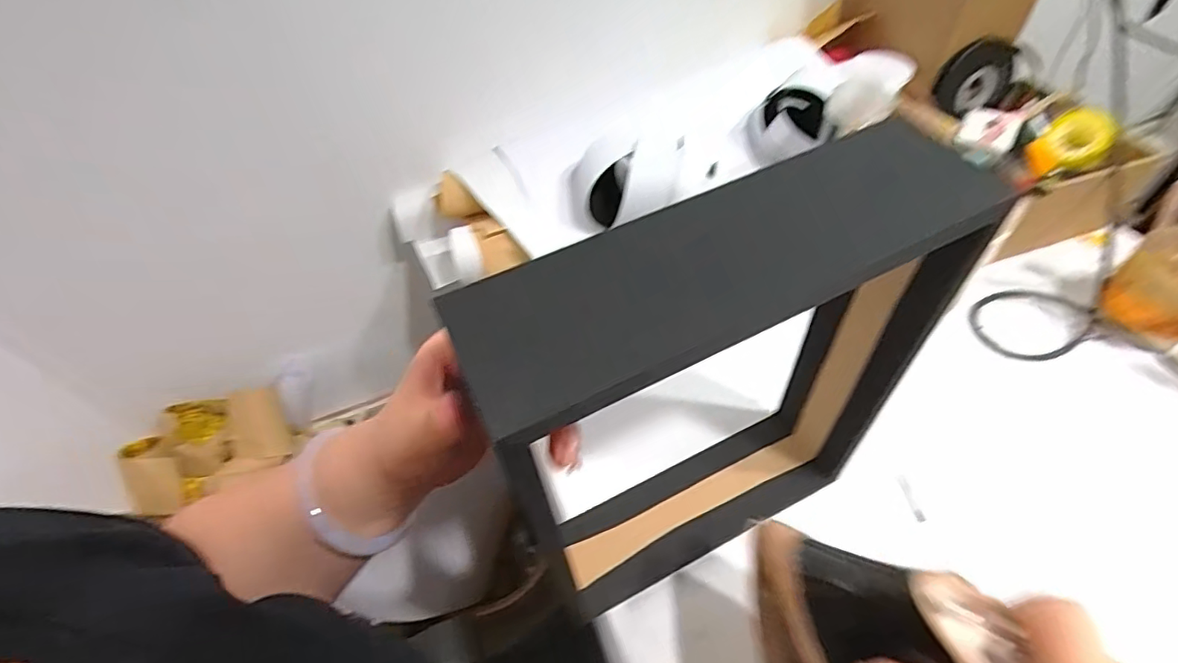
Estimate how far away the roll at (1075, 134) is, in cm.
56.6
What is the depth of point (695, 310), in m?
0.318
